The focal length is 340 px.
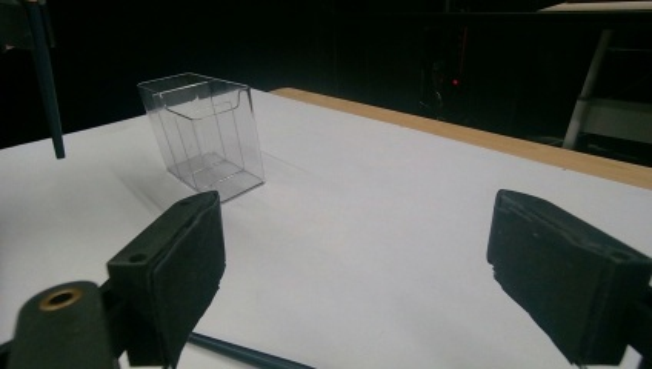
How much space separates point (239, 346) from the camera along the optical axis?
0.611 feet

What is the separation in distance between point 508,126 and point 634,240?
5.186 ft

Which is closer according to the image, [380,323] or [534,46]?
[380,323]

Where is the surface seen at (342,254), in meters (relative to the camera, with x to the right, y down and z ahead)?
(0.013, 0.053, 0.254)

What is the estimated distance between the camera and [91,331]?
4.9 centimetres

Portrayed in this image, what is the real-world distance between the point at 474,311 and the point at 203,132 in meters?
0.247

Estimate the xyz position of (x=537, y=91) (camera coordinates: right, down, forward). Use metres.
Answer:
(1.160, -0.508, 1.815)

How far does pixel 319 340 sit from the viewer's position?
192 millimetres

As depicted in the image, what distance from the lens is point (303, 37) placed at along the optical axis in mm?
1505

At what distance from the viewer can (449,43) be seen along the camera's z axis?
6.474 feet

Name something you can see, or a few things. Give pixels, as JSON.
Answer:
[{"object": "clear plastic box", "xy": [205, 131]}]

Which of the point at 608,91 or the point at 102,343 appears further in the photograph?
the point at 608,91

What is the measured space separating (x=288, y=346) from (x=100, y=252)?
0.185 m

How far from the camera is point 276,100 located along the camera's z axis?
2.040ft

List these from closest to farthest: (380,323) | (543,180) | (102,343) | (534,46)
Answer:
1. (102,343)
2. (380,323)
3. (543,180)
4. (534,46)

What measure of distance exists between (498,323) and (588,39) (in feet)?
6.797

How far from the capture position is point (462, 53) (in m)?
1.960

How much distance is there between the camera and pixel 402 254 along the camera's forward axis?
24.9 centimetres
